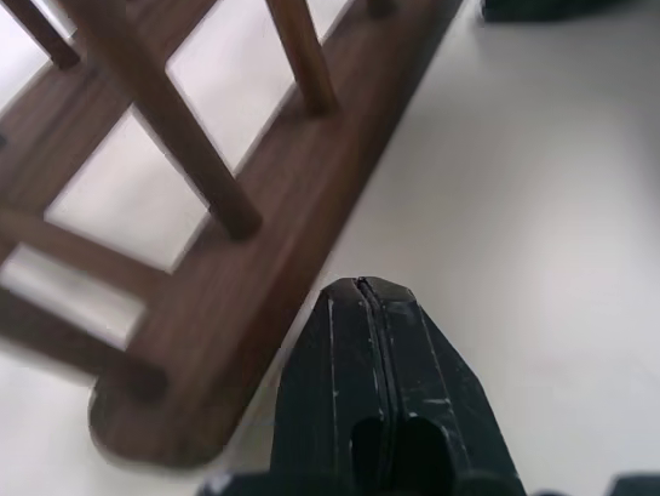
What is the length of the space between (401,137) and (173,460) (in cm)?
9.9

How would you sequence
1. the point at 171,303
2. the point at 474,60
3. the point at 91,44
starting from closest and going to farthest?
1. the point at 91,44
2. the point at 171,303
3. the point at 474,60

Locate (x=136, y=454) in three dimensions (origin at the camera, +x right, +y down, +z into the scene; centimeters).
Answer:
(-3.7, 3.9, 8.8)

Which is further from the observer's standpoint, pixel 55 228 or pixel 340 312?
pixel 55 228

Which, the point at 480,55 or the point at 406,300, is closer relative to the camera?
the point at 406,300

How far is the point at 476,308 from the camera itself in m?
0.105

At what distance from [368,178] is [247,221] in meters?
0.041

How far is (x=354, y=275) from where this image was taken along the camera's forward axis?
12.0cm

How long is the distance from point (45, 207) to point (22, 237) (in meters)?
0.013

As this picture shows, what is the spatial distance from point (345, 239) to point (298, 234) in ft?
0.076

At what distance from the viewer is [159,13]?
0.173 m

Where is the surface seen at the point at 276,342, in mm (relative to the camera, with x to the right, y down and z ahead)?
(-12, 20, 103)

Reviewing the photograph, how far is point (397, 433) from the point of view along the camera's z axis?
61mm

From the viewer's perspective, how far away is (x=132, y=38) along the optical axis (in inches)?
2.82

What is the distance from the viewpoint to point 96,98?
16.5 centimetres

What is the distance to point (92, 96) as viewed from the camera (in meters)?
0.165

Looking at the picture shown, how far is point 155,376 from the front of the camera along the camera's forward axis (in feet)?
0.298

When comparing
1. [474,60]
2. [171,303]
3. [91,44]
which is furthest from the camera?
[474,60]

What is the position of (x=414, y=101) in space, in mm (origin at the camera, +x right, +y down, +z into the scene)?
(25, -43, 141)

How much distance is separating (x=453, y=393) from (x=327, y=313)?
0.081ft

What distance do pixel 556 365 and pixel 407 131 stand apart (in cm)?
7.4

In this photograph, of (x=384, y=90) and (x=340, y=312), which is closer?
(x=340, y=312)

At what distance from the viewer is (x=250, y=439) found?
0.331ft
